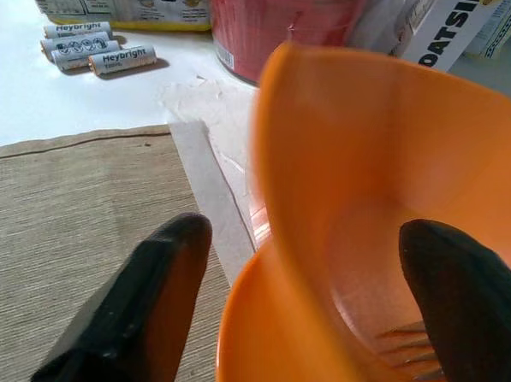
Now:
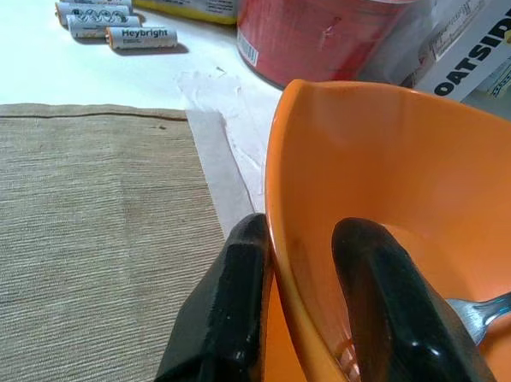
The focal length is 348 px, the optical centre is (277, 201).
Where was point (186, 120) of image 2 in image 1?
[169, 134]
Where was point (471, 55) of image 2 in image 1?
[448, 23]
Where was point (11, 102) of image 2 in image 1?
[11, 142]
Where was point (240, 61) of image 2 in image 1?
[220, 66]
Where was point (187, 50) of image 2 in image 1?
[167, 64]
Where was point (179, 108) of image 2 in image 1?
[162, 123]
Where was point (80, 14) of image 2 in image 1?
[63, 47]
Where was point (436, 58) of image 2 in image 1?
[413, 32]
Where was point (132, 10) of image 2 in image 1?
[111, 34]
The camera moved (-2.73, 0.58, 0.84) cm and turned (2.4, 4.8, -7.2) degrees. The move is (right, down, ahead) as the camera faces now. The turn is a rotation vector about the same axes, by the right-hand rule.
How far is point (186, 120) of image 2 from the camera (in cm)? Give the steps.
In image 1: (169, 134)
Lens distortion: small
Corrected for the turn = (169, 134) rotated by (-2.4, -4.8, 7.2) degrees = (146, 132)
Parallax in x = 146 - 186 = -40 px
Pixels from centre = 146 - 277 = -131 px
Depth = (focal length × move right - pixels from centre × move ahead) / parallax = (348 × (-2.73) - (-131) × 0.84) / (-40) = (-950.04 - (-110.04)) / (-40) = -840 / (-40) = 21.0 cm
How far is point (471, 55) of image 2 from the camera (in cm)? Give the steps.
In image 1: (448, 23)
Lens distortion: small
Corrected for the turn = (448, 23) rotated by (-2.4, -4.8, 7.2) degrees = (429, 67)
Parallax in x = 429 - 471 = -42 px
Pixels from centre = 429 - 277 = 152 px
Depth = (focal length × move right - pixels from centre × move ahead) / parallax = (348 × (-2.73) - 152 × 0.84) / (-42) = (-950.04 - 127.68) / (-42) = -1077.72 / (-42) = 25.7 cm
